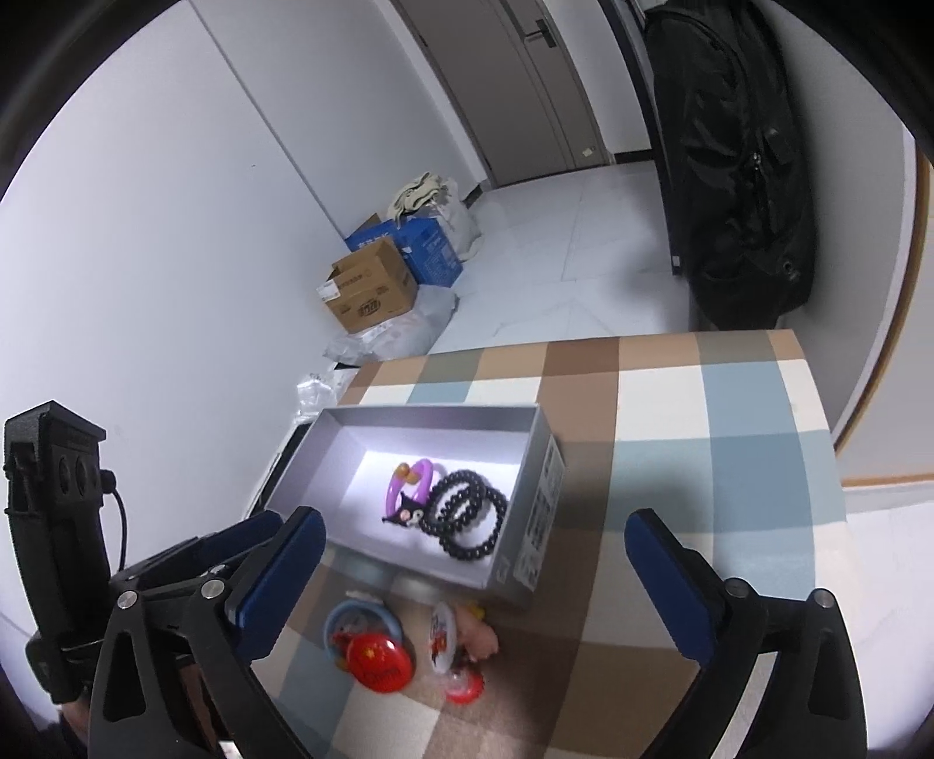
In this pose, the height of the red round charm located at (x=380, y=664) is 2 cm.
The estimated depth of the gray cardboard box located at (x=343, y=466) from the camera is 28 cm.
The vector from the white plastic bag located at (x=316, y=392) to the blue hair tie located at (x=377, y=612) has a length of 97 cm.
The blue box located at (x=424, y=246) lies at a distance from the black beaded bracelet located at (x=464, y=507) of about 120 cm.
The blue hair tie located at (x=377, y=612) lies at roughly 19 cm from the camera.
